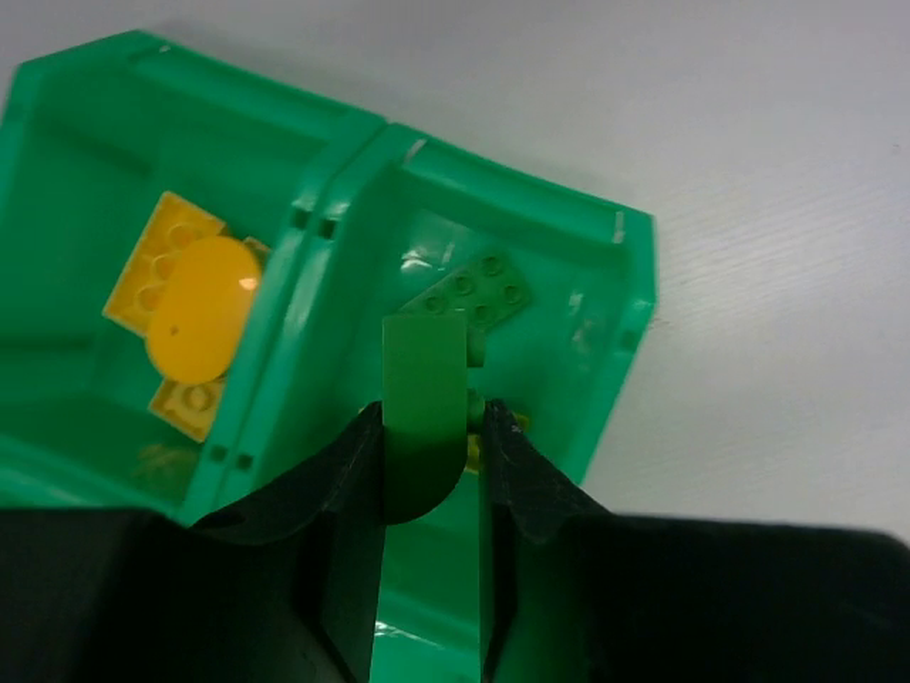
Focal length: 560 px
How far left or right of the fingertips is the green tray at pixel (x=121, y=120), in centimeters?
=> 13.5 cm left
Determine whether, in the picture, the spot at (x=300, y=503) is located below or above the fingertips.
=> below
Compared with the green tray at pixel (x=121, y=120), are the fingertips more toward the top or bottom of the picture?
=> bottom
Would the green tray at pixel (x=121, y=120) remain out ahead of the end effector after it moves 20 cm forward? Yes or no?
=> no
